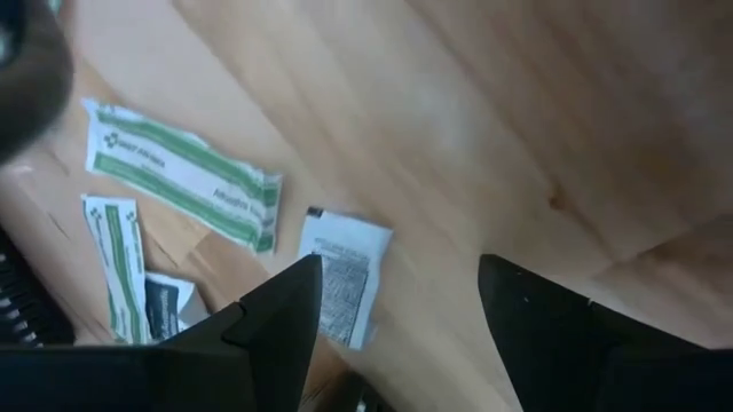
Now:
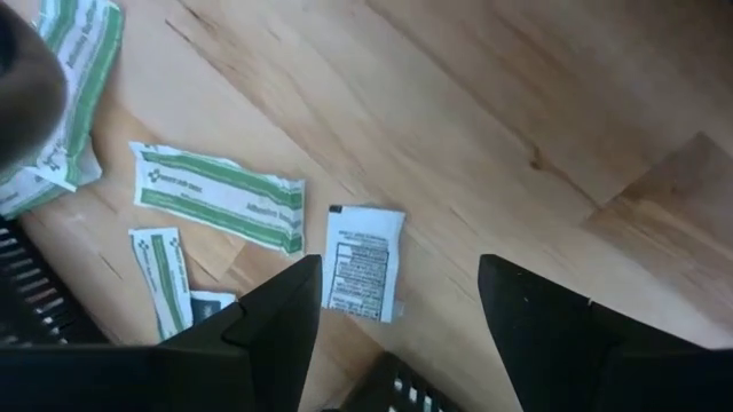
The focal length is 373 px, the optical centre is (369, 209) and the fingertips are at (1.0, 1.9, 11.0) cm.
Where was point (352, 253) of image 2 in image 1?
[327, 265]
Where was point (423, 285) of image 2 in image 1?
[401, 311]
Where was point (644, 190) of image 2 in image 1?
[674, 253]
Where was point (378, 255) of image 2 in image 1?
[356, 272]
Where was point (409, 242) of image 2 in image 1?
[393, 263]
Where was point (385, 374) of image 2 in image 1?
[349, 397]
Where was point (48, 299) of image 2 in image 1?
out of view
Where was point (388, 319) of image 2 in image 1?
[358, 344]
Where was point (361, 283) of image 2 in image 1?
[333, 300]
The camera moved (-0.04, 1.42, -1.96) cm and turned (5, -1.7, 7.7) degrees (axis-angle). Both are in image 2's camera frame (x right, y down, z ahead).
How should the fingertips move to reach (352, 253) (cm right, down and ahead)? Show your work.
Same point in image 1: (327, 265)
Lens distortion: small
With the camera's turn undone = (327, 265) rotated by (-5, 1.7, -7.7) degrees = (348, 303)
Parallax in y = 303 − 253 = 50 px
Pixels from centre = 303 − 209 = 94 px
Depth = (focal length × move down − pixels from centre × move ahead) / parallax = (373 × 1.42 − 94 × (-1.96)) / 50 = (529.66 − (-184.24)) / 50 = 713.9 / 50 = 14.3 cm
Right of the camera = (x − centre x) × depth / focal length = (352 − 369) × 14.3 / 373 = -0.7 cm
Down from the camera = (y − centre y) × depth / focal length = (253 − 209) × 14.3 / 373 = 1.7 cm
Offset = (right, down, depth) − fingertips = (-0.7, 1.7, 14.3) − (1.0, 1.9, 11.0) = (-1.7, -0.2, 3.3) cm
Between the fingers? no
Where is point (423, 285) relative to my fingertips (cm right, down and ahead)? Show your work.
Same point in image 1: (401, 311)
Lens distortion: small
With the camera's turn undone = (401, 311) rotated by (-5, 1.7, -7.7) degrees = (429, 341)
Parallax in y = 341 − 285 = 56 px
Pixels from centre = 341 − 209 = 132 px
Depth = (focal length × move down − pixels from centre × move ahead) / parallax = (373 × 1.42 − 132 × (-1.96)) / 56 = (529.66 − (-258.72)) / 56 = 788.38 / 56 = 14.1 cm
Right of the camera = (x − centre x) × depth / focal length = (423 − 369) × 14.1 / 373 = 2.0 cm
Down from the camera = (y − centre y) × depth / focal length = (285 − 209) × 14.1 / 373 = 2.9 cm
Offset = (right, down, depth) − fingertips = (2.0, 2.9, 14.1) − (1.0, 1.9, 11.0) = (1.0, 1.0, 3.1) cm
Between the fingers? no
